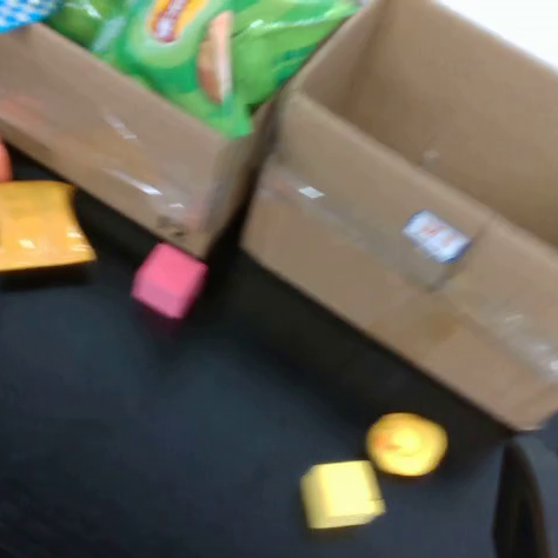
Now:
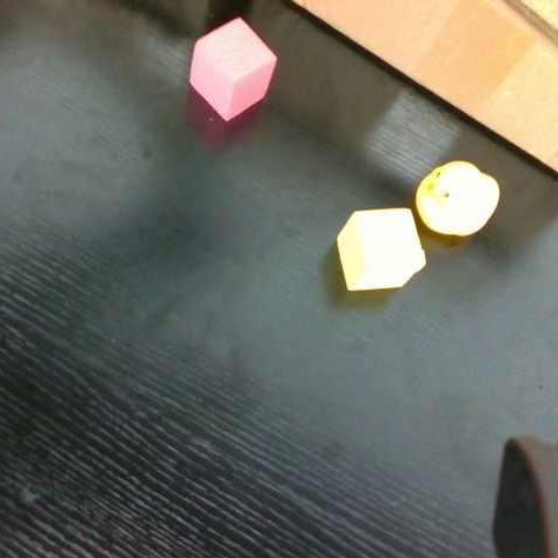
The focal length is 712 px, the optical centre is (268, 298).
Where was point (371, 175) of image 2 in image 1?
[334, 422]
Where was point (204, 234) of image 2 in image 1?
[193, 481]
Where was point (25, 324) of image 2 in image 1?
out of view
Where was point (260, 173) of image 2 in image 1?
[241, 423]
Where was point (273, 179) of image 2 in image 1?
[252, 428]
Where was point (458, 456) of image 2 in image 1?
out of view
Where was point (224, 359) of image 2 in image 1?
out of view
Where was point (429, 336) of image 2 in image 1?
out of view
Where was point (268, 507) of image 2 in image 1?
out of view
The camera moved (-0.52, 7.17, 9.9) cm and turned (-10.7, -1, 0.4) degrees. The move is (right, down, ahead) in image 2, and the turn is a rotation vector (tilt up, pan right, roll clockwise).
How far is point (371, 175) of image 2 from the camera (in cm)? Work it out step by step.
Same point in image 1: (334, 422)
Lens distortion: small
Corrected for the turn = (334, 422) rotated by (10.7, 1, -0.4) degrees = (346, 287)
Disparity in y = 287 - 175 = 112 px
Pixels from centre = 287 - 298 = -11 px
Depth = (focal length * move down - pixels from centre * move ahead) / disparity = (712 * 7.17 - (-11) * 9.9) / 112 = (5105.04 - (-108.9)) / 112 = 5213.94 / 112 = 46.6 cm
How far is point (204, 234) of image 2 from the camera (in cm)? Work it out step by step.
Same point in image 1: (193, 481)
Lens distortion: small
Corrected for the turn = (193, 481) rotated by (10.7, 1, -0.4) degrees = (208, 344)
Disparity in y = 344 - 234 = 110 px
Pixels from centre = 344 - 298 = 46 px
Depth = (focal length * move down - pixels from centre * move ahead) / disparity = (712 * 7.17 - 46 * 9.9) / 110 = (5105.04 - 455.4) / 110 = 4649.64 / 110 = 42.3 cm
